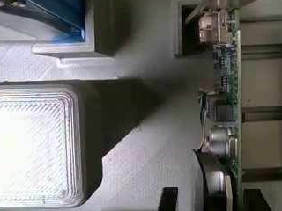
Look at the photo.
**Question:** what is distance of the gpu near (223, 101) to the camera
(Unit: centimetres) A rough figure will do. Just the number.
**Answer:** 15

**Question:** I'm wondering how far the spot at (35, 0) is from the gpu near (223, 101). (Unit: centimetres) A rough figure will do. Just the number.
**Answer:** 8

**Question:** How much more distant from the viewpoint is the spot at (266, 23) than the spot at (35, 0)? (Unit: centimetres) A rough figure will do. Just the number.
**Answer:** 8

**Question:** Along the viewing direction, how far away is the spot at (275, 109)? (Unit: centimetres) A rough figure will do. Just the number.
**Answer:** 21

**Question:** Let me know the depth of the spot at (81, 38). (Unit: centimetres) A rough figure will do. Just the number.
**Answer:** 18

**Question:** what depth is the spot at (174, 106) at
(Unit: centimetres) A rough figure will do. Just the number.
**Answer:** 22

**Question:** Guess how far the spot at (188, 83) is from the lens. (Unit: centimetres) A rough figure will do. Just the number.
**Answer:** 21

